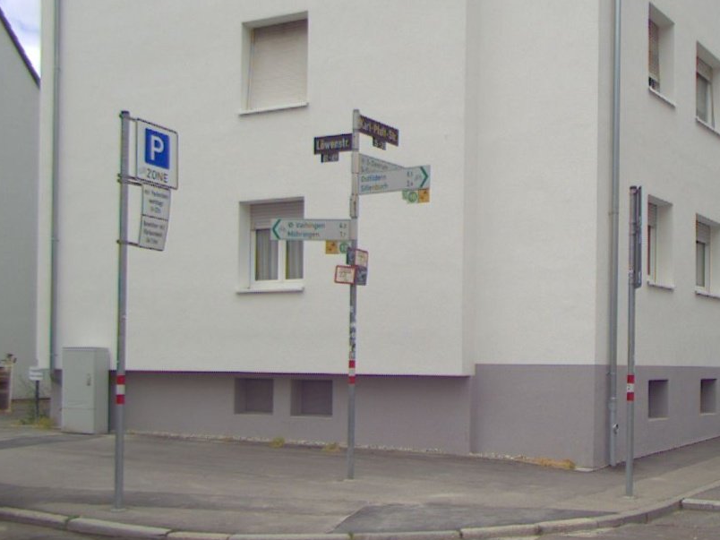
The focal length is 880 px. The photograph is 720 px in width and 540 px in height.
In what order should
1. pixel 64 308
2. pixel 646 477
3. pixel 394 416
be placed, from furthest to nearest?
1. pixel 64 308
2. pixel 394 416
3. pixel 646 477

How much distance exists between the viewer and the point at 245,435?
14138 millimetres

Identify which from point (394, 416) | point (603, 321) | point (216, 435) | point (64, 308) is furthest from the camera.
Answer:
point (64, 308)

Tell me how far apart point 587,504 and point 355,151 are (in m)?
4.86

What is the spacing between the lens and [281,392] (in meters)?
14.1

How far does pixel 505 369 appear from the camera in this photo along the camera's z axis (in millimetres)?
12233

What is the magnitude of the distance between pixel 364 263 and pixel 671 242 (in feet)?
16.1

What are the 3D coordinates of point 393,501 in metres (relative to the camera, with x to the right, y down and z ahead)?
(0.34, 2.21, 8.60)

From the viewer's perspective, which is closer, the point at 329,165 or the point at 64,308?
the point at 329,165

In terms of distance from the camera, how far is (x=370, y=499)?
886cm

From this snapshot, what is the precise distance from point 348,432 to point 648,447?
14.8 ft

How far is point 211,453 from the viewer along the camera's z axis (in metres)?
12.0

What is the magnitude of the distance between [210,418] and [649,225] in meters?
7.72

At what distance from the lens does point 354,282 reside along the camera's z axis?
43.0ft

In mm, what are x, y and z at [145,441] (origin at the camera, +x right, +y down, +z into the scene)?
(-3211, 2489, 13523)

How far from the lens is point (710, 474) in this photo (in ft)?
33.4

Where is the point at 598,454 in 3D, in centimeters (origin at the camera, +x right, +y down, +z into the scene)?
(324, 239, 1155)

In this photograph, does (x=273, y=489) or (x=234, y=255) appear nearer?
(x=273, y=489)

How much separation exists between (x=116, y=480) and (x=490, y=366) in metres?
5.28

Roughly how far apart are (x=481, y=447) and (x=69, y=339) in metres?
7.82

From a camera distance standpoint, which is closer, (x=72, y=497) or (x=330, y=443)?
(x=72, y=497)

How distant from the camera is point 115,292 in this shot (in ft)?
51.0

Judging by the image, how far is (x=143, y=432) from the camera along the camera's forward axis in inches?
575
